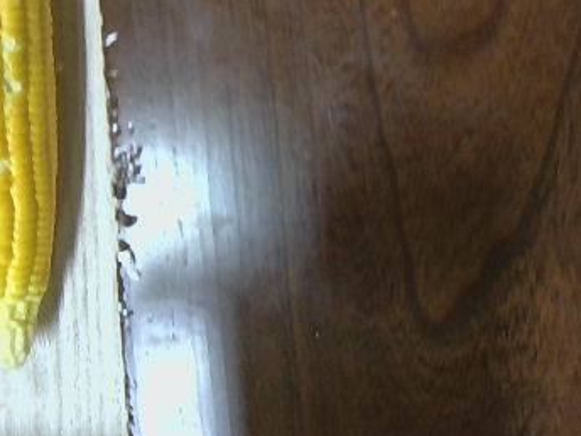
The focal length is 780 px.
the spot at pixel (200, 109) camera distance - 9.5 inches.
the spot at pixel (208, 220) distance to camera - 9.7 inches.
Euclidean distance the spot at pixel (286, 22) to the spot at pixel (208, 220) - 2.6 inches.
